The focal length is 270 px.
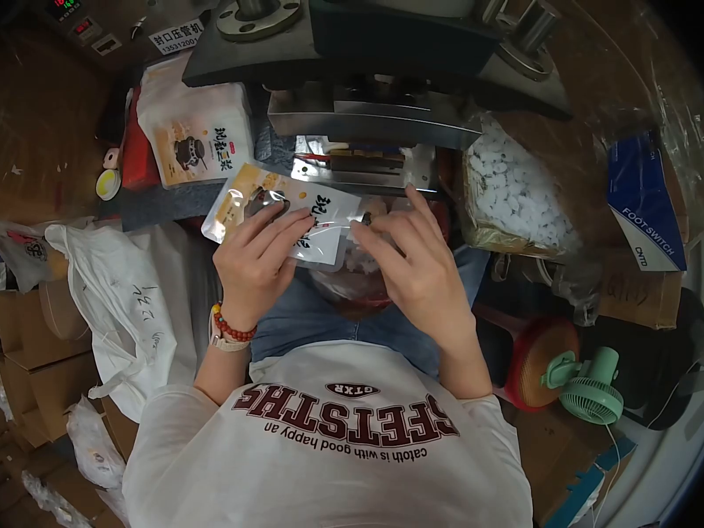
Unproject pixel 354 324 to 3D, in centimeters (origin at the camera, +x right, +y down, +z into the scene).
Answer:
(0.5, 12.0, 53.2)

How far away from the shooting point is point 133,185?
0.32 metres

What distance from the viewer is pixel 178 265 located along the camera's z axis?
1.576ft

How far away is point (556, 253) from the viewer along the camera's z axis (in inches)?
12.47

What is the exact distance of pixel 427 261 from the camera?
7.91 inches

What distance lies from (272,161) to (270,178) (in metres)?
0.10

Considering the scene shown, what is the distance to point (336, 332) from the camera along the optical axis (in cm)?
51.7

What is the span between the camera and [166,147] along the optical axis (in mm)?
321

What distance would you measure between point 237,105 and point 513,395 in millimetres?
994

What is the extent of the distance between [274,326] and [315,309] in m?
0.09

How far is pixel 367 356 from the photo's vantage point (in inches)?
13.56

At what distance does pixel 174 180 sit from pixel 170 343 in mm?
287

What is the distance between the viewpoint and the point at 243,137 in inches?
13.18

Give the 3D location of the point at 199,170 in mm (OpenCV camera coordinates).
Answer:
(-235, -150, 357)

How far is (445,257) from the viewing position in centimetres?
21.3

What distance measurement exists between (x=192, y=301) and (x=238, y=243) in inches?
16.33

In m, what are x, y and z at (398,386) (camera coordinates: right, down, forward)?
(0.055, 0.139, 0.286)

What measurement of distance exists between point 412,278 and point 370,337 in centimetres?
34.2
